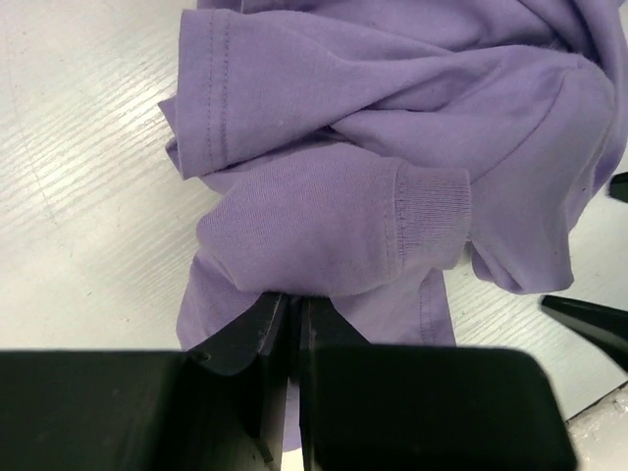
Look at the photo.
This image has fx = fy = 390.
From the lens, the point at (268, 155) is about 6.6 inches away.
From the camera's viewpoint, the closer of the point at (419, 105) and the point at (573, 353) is the point at (419, 105).
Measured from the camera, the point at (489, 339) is 10.0 inches away.
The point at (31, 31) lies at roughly 7.5 inches from the camera.
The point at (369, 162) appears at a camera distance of 4.8 inches.
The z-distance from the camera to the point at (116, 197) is 8.3 inches.
